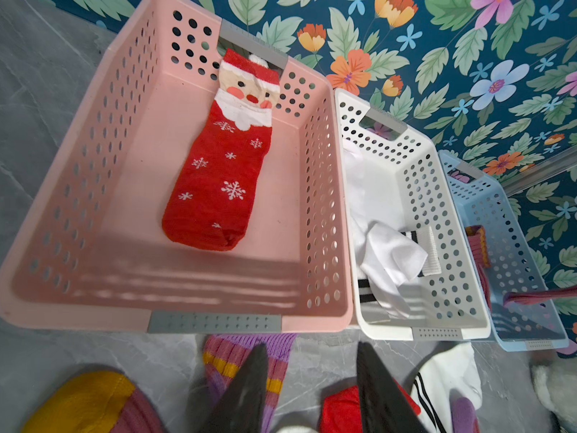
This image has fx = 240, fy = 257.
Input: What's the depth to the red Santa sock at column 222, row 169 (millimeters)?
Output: Its depth is about 271 mm.
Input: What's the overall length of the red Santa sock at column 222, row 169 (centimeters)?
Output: close to 21.9 cm
